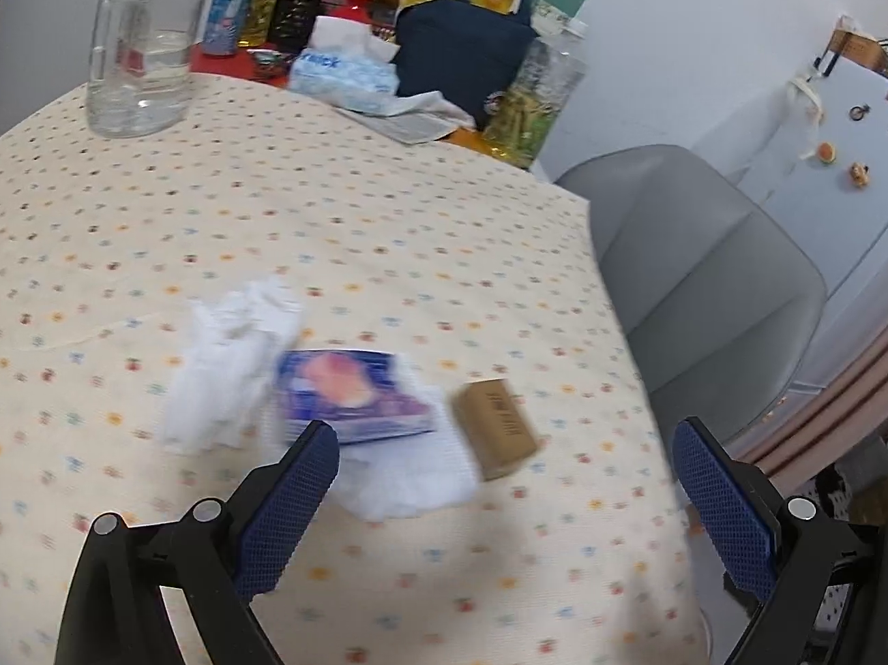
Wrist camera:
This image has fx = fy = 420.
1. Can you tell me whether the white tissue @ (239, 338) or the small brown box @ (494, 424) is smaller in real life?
The small brown box
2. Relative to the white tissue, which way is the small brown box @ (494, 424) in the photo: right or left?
Right
